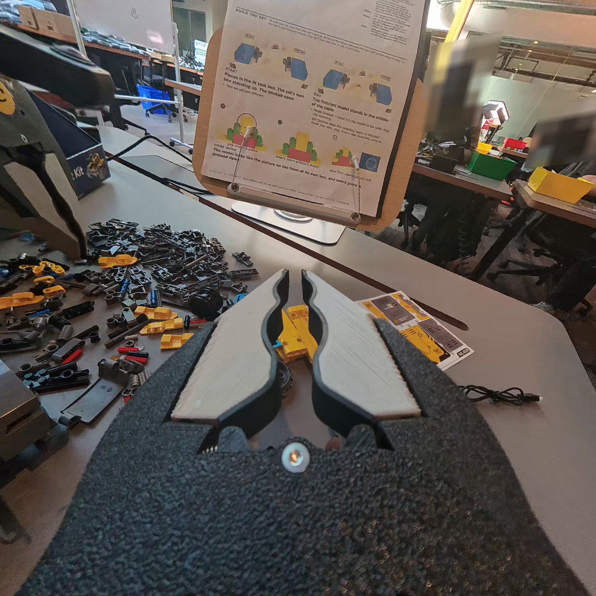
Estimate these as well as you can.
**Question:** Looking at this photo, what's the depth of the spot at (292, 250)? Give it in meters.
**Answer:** 0.423 m.

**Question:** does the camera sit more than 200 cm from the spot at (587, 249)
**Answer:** No.

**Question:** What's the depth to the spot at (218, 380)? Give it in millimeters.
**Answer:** 72 mm.

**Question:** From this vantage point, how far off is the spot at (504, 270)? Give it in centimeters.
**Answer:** 216.3 cm.

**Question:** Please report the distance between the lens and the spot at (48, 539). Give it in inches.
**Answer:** 5.3 in.

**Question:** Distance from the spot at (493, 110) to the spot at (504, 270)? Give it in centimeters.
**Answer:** 225.2 cm.

